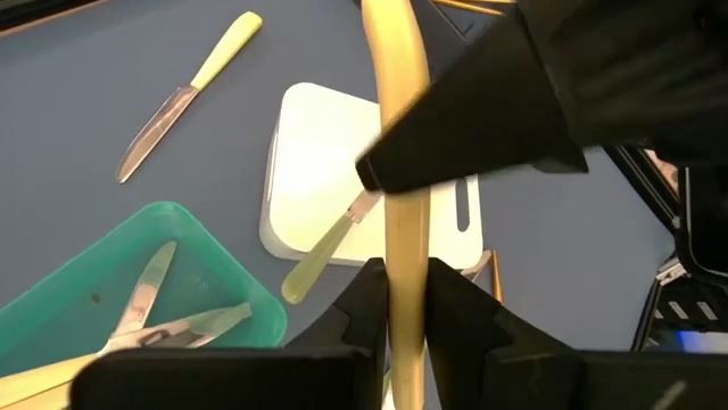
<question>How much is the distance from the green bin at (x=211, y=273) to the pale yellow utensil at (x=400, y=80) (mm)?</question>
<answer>260</answer>
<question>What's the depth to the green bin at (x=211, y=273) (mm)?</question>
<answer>289</answer>
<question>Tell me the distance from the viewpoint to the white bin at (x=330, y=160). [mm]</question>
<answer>294</answer>
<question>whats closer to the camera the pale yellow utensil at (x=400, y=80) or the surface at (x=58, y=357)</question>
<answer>pale yellow utensil at (x=400, y=80)</answer>
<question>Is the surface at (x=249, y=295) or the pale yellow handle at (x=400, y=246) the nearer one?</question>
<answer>pale yellow handle at (x=400, y=246)</answer>
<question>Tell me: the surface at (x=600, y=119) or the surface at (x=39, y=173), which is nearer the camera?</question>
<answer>surface at (x=600, y=119)</answer>
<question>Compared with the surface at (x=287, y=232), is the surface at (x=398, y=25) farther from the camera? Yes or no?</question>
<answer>No.</answer>
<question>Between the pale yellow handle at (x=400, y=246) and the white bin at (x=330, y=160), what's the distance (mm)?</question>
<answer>216</answer>
